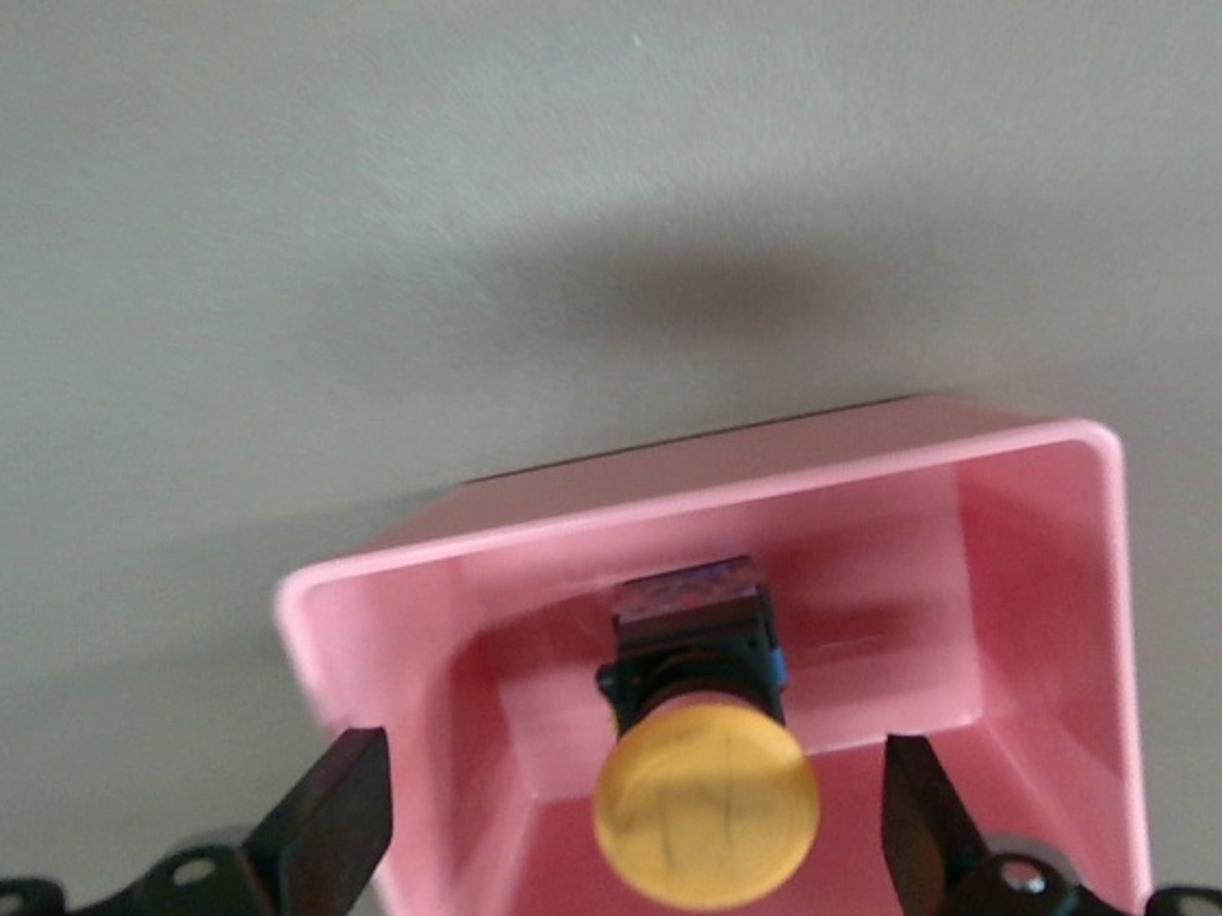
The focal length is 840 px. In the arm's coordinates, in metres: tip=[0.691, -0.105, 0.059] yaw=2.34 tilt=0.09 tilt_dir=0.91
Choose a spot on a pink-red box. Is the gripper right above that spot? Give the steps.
Pink-red box: pixel (938, 543)
Spot straight below the gripper: (644, 756)
Offset right in the image ≈ 0.075 m
Offset up in the image ≈ 0.023 m
Image right, in the arm's axes = (cos(yaw), sin(yaw)) = (cos(2.34), sin(2.34)) = (-0.696, 0.718)
Image up, in the arm's axes = (-sin(yaw), cos(yaw)) = (-0.718, -0.696)
Move = offset right · image right + offset up · image up = 0.075 · (-0.696, 0.718) + 0.023 · (-0.718, -0.696) = (-0.069, 0.038) m
New position = tip + move = (0.691, -0.105) + (-0.069, 0.038) = (0.622, -0.067) m
Length of the move = √((-0.069)² + 0.038²) = 0.079 m
Lined up (within 0.02 m)? 0.079 ≥ 0.02, so no
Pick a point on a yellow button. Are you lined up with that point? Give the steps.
Yellow button: pixel (706, 799)
Spot straight below the gripper: (644, 756)
Offset right in the image ≈ 0.012 m
Offset up in the image ≈ 0.005 m, after correcting for the viewing angle (in raw pixels, the point is below the landing spot)
Image right, in the arm's axes = (cos(yaw), sin(yaw)) = (cos(2.34), sin(2.34)) = (-0.696, 0.718)
Image up, in the arm's axes = (-sin(yaw), cos(yaw)) = (-0.718, -0.696)
Move = offset right · image right + offset up · image up = 0.012 · (-0.696, 0.718) + 0.005 · (-0.718, -0.696) = (-0.012, 0.005) m
New position = tip + move = (0.691, -0.105) + (-0.012, 0.005) = (0.679, -0.100) m
Length of the move = √((-0.012)² + 0.005²) = 0.013 m
Lined up (within 0.02 m)? 0.013 < 0.02, so yes
